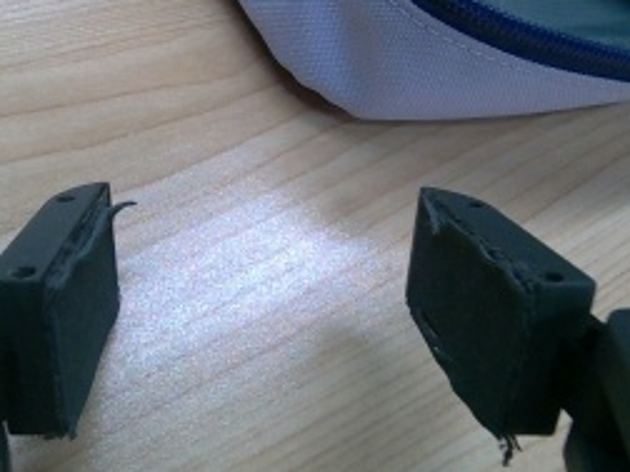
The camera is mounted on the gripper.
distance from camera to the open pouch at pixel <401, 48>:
4.7in
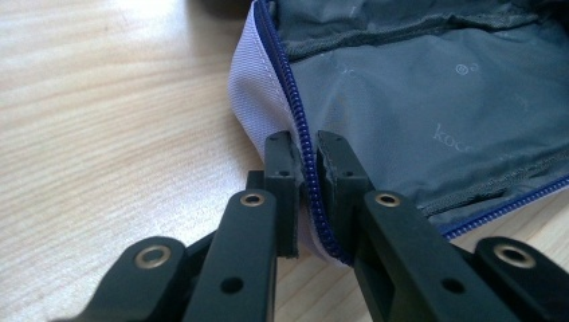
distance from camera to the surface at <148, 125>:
5.3in
